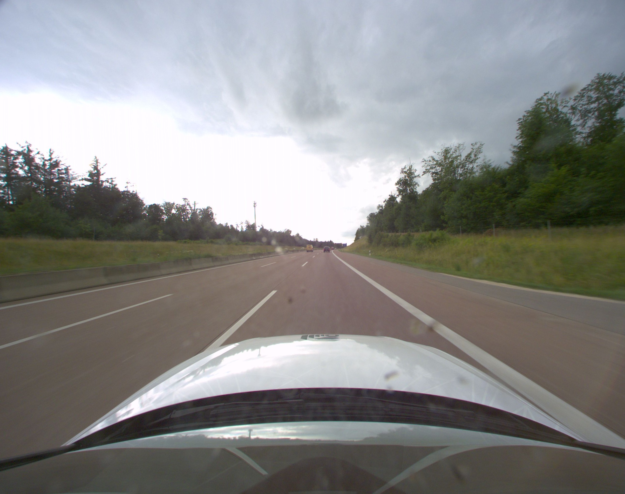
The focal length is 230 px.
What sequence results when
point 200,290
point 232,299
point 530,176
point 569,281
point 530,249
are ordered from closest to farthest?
point 232,299, point 200,290, point 569,281, point 530,249, point 530,176

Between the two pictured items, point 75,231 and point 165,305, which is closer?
point 165,305

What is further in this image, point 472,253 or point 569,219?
point 569,219

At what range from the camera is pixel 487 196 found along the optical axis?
2578cm

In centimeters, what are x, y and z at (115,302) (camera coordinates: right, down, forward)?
(-598, 167, 694)

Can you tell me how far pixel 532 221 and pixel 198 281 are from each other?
28332 millimetres

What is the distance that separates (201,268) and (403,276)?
50.4ft

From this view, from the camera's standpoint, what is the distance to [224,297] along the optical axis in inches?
292

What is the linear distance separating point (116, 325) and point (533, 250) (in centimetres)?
1919

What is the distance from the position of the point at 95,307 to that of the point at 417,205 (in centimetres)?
7598

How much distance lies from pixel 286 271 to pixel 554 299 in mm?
12522

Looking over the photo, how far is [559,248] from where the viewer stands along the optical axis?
493 inches

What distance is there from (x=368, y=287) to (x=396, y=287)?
0.97 m

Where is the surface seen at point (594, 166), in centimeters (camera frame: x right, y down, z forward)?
(2476, -696, 2089)

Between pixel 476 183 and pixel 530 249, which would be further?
pixel 476 183

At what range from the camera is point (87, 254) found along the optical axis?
3356cm

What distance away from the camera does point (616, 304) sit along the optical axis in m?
5.73

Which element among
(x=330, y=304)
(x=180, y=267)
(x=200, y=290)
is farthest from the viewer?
(x=180, y=267)

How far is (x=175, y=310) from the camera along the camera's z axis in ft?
19.5

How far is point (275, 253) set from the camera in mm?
47676

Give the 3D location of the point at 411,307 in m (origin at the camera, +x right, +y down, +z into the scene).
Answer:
(2.35, 1.51, 5.78)

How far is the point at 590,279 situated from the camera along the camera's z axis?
893 cm

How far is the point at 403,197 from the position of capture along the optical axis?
74.0 m
